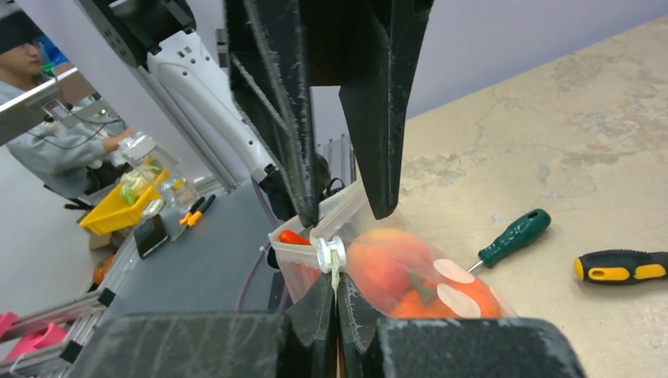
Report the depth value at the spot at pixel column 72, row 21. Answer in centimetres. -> 69.3
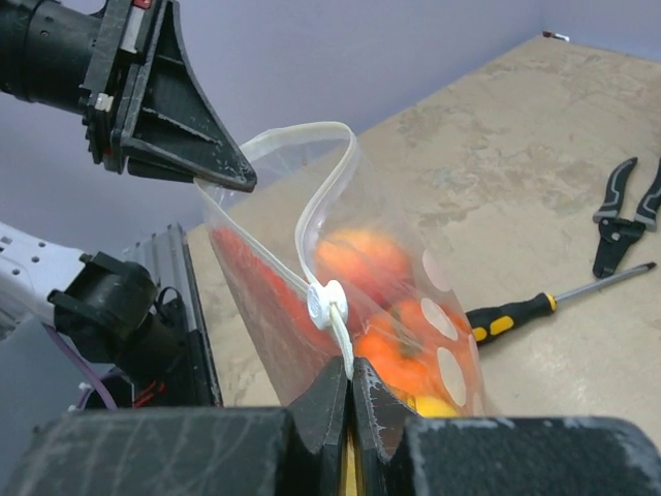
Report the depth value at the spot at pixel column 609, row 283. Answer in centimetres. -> 38.5
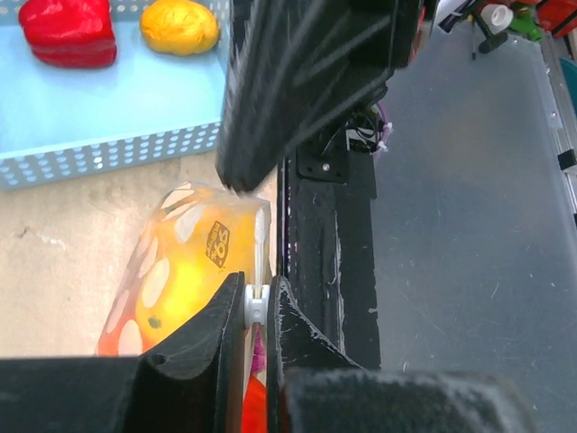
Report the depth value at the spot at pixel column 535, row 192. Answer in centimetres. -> 64.0
